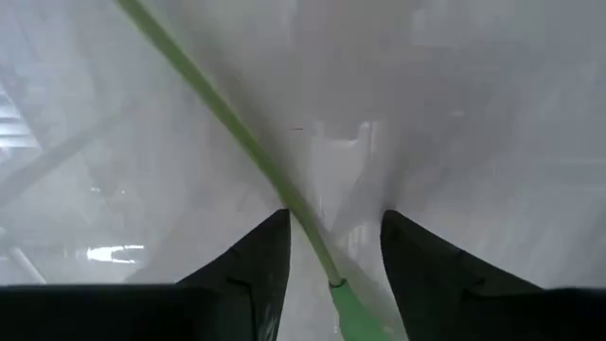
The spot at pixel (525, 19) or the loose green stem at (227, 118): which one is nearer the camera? The spot at pixel (525, 19).
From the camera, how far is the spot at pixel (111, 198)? 114 mm.
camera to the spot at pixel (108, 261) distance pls 137 mm.
